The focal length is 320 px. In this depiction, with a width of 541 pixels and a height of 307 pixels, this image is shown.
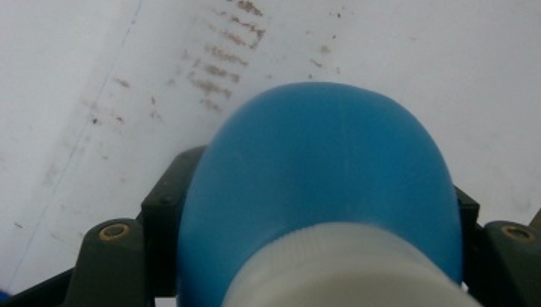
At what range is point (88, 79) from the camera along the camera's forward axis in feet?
0.679

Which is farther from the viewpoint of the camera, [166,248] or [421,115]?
[421,115]

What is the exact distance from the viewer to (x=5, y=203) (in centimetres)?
21.7

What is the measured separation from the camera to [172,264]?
82 mm

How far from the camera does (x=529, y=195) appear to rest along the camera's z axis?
0.735 feet

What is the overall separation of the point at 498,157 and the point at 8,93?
330 mm

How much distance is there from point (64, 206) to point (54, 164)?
0.030m

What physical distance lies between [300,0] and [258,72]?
5.2cm

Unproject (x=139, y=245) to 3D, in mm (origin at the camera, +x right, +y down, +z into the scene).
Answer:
(-28, 20, 69)

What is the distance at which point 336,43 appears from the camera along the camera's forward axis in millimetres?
208

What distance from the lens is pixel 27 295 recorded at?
2.60 inches

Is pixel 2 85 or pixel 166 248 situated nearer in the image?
pixel 166 248

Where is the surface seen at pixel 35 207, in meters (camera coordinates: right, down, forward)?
(-0.163, 0.038, 0.218)

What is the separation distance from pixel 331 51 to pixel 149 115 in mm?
126

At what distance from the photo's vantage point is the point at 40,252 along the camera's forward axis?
0.222 m

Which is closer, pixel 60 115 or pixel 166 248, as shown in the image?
pixel 166 248

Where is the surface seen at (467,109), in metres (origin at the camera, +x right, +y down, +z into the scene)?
(0.130, -0.029, 0.215)

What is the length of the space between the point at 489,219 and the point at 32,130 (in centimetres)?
31.8

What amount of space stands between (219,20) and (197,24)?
1.5 cm

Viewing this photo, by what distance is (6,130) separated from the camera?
210mm

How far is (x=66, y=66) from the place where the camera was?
20.5 centimetres
